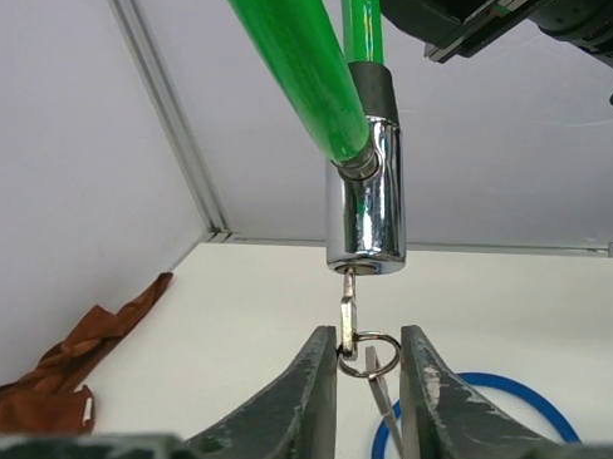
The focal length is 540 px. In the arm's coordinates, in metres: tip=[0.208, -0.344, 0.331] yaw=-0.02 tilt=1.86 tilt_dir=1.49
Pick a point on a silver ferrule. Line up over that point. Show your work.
Silver ferrule: pixel (363, 203)
Where the gripper would land: (370, 336)
Error right in the picture ≈ 0.007 m
Error up in the picture ≈ 0.012 m
Picture right, in the arm's axes = (cos(yaw), sin(yaw)) = (cos(-0.02), sin(-0.02)) = (1.000, -0.020)
Picture up, in the arm's axes = (-sin(yaw), cos(yaw)) = (0.020, 1.000)
Move = error right × picture right + error up × picture up = 0.007 × (1.000, -0.020) + 0.012 × (0.020, 1.000) = (0.007, 0.012) m
Target = tip + move = (0.208, -0.344) + (0.007, 0.012) = (0.215, -0.332) m
Length of the move = √(0.007² + 0.012²) = 0.014 m
Already lined up (within 0.02 m)? 0.014 < 0.02, so yes
